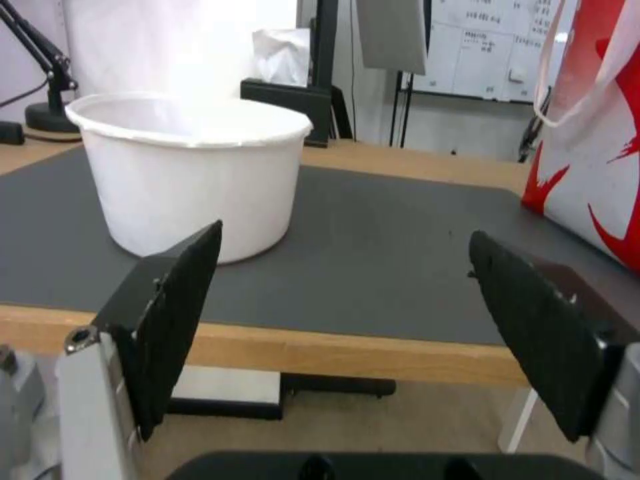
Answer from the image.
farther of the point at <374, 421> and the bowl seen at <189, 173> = the point at <374, 421>
